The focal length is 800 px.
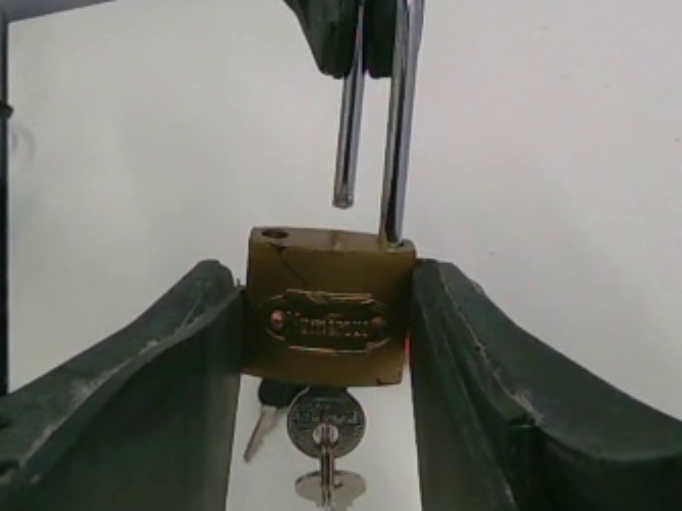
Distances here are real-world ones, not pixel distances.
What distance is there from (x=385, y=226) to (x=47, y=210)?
1.531ft

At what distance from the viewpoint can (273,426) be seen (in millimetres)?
440

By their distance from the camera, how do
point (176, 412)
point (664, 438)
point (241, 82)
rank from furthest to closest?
point (241, 82), point (176, 412), point (664, 438)

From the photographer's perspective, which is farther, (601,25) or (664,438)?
(601,25)

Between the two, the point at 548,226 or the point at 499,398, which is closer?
the point at 499,398

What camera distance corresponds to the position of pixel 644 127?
58.1cm

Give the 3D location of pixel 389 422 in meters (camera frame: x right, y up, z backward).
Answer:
(0.026, -0.088, -0.437)

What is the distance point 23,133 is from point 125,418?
1.971 feet

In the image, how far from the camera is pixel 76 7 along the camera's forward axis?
77.4 cm

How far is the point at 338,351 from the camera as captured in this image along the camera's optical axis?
144 millimetres

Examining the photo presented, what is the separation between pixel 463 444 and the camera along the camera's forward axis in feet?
0.299

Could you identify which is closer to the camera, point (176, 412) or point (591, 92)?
point (176, 412)

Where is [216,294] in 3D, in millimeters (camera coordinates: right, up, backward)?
(-19, -6, -124)

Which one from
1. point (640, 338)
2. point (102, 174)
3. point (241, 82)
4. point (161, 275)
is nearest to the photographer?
point (640, 338)

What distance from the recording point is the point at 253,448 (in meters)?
0.432

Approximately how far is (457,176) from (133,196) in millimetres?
228

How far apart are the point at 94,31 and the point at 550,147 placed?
1.379 feet

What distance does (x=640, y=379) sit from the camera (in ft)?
1.460

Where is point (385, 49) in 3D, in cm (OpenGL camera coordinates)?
(0.9, 3.9, -14.9)

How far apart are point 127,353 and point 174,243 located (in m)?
0.446

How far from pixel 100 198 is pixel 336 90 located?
0.660 ft

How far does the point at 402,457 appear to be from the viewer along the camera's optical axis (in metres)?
0.424

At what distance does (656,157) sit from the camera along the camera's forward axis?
55.9cm
